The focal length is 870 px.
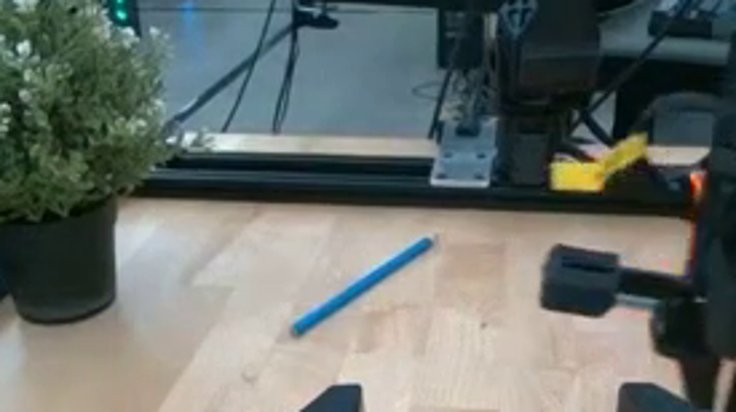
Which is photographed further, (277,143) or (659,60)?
(659,60)

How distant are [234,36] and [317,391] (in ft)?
13.964

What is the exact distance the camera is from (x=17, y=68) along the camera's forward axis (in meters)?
0.478

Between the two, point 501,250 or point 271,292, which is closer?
point 271,292

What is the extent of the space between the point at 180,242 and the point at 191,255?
0.088ft

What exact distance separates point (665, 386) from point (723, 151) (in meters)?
0.186

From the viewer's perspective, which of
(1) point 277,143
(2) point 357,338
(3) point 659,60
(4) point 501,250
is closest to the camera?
(2) point 357,338

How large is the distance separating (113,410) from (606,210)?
1.399ft

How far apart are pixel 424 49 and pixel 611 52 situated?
2.990 metres

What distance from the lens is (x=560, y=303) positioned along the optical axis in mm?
376

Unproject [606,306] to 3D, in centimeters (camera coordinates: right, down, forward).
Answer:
(10.5, 4.4, 37.3)

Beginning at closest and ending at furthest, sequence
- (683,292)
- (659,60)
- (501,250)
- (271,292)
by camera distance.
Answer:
(683,292) < (271,292) < (501,250) < (659,60)

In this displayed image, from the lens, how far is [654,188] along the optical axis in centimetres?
71.0

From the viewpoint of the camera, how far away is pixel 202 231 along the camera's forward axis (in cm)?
71.1

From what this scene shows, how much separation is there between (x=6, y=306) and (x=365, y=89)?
9.227ft

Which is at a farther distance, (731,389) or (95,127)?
(95,127)

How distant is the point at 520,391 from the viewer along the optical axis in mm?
484

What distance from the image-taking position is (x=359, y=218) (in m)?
0.724

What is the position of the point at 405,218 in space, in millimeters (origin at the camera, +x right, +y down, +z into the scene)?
(32, 11, 721)

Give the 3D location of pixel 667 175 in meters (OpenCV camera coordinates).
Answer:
(0.253, -0.026, 0.721)

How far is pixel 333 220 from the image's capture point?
2.361 ft

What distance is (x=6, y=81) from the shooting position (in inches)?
18.84

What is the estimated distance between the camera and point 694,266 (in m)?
0.365
